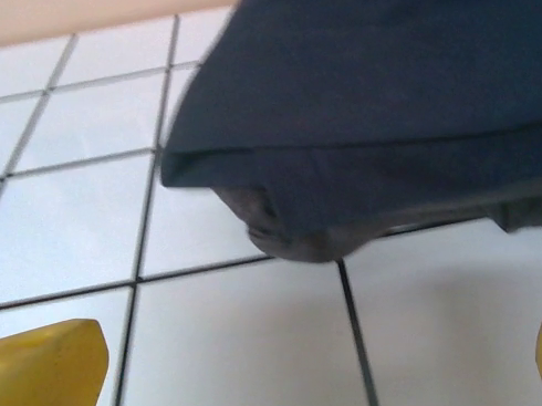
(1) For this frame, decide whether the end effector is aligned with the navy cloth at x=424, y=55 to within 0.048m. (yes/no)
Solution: No
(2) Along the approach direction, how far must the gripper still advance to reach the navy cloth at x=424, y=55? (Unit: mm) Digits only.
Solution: 140
